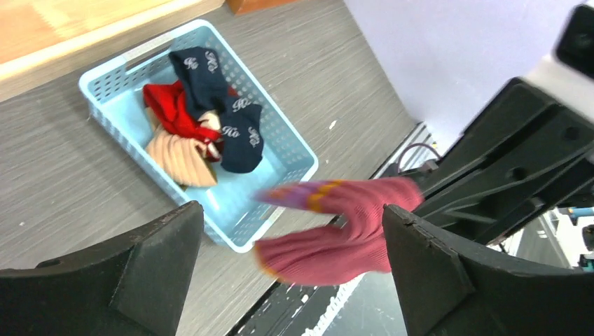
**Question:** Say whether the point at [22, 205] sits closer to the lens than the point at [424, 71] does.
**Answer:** Yes.

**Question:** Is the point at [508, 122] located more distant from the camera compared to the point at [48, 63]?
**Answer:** No.

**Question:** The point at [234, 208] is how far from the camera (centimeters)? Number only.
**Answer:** 49.9

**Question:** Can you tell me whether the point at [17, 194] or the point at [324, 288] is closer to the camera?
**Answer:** point at [17, 194]

